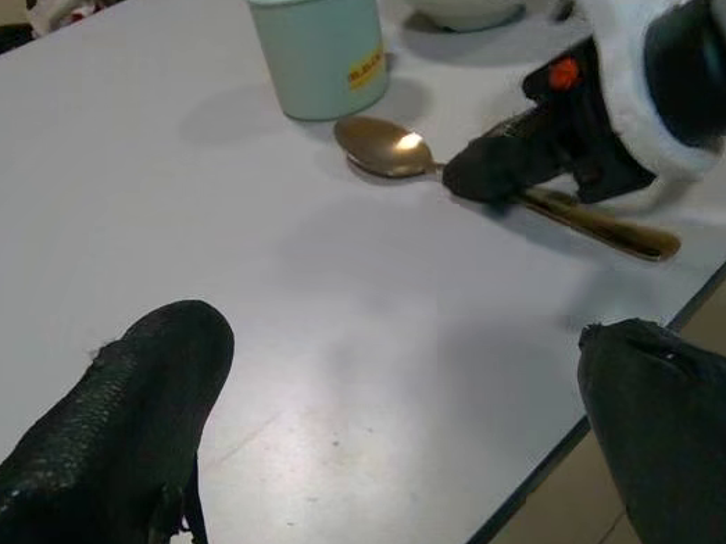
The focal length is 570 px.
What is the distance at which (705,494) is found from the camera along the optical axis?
6.7 centimetres

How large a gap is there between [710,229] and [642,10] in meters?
0.116

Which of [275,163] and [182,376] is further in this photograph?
[275,163]

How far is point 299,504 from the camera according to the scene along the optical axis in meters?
0.203

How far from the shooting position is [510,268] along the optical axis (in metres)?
0.260

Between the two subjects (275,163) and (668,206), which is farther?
(275,163)

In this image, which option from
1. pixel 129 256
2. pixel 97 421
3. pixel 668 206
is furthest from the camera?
pixel 129 256

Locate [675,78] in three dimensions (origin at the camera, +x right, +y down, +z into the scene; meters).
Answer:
(0.096, -0.059, 0.176)

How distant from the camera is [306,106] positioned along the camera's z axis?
37.5 centimetres

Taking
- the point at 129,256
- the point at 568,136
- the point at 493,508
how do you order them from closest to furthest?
1. the point at 493,508
2. the point at 568,136
3. the point at 129,256

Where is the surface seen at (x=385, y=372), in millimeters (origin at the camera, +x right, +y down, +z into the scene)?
(9, 42, 236)

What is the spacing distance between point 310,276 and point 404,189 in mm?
75

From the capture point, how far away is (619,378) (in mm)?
88

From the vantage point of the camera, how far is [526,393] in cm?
21.8

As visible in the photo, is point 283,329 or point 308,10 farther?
point 308,10

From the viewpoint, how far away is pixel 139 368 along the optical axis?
7.1 centimetres

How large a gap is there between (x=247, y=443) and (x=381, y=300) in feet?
0.286

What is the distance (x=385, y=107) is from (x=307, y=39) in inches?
2.64

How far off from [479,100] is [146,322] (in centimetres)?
31.4

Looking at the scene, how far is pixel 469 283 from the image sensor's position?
0.259 metres

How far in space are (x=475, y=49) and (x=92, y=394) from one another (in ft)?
1.301

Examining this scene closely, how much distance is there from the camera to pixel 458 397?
0.222 meters

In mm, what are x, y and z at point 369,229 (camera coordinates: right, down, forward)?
(4, -22, 296)
